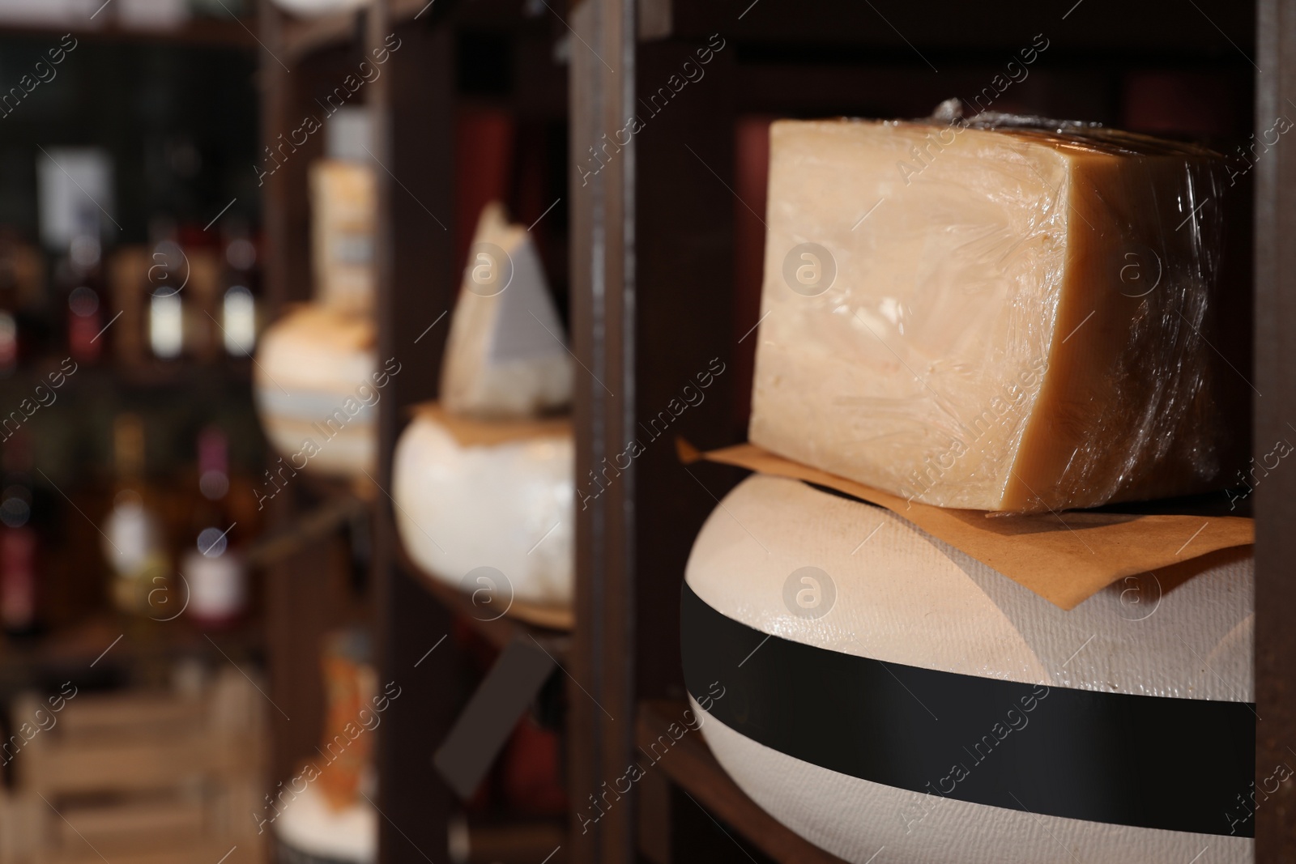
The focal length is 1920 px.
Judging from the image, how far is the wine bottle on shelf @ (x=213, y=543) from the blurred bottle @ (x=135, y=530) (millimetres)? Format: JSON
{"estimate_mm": 129}

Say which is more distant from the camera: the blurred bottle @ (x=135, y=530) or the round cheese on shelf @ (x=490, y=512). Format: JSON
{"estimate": "blurred bottle"}

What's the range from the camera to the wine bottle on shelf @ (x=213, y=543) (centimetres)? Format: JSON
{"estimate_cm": 294.3}

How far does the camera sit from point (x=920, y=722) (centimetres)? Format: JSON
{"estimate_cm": 105.2}

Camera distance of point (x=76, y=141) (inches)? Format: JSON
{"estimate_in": 122.7}

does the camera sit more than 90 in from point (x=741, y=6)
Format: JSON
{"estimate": false}

